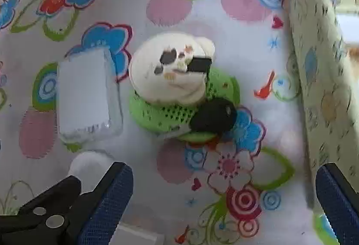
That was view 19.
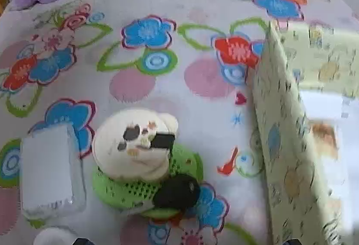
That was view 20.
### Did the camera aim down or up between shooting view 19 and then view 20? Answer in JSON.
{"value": "up"}

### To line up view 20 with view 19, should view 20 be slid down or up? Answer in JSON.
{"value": "up"}

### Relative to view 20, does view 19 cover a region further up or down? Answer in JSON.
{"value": "down"}

